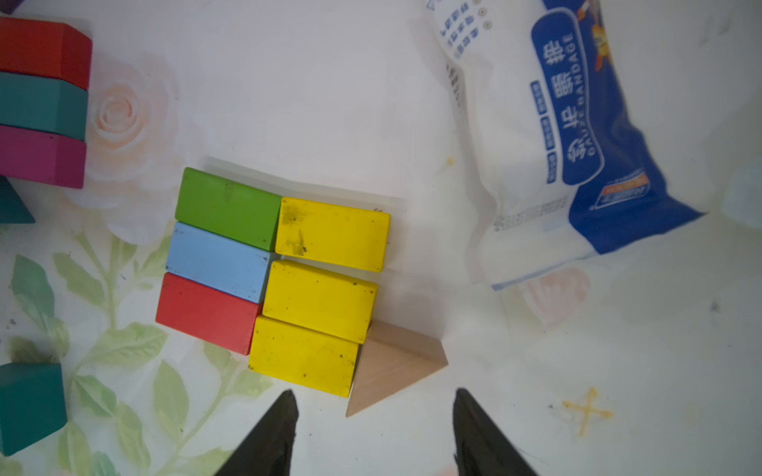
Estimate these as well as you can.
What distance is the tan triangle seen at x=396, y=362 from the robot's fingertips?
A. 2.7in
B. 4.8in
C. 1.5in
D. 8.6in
C. 1.5in
